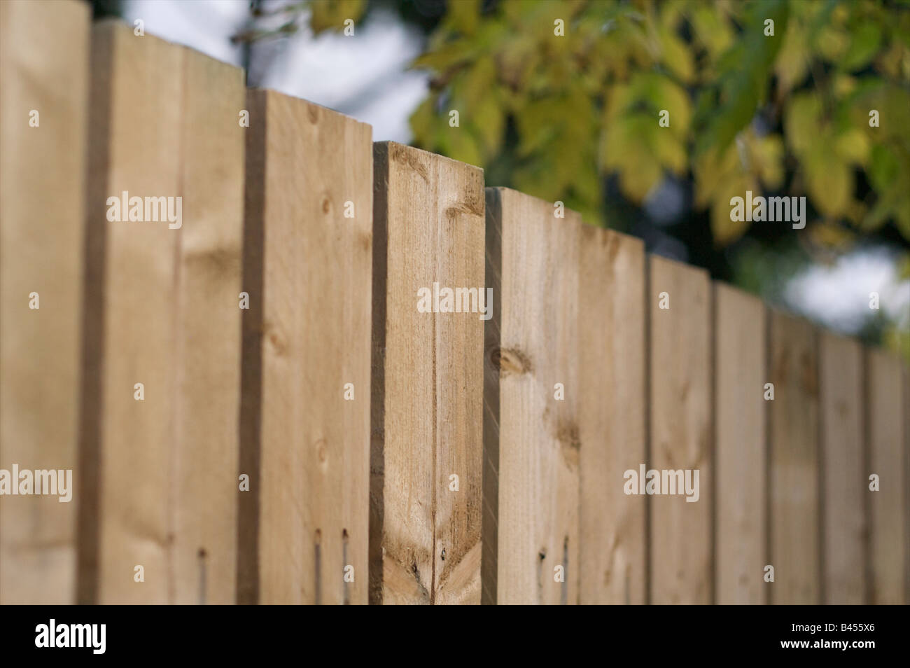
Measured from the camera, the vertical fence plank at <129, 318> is 29.1 inches away.
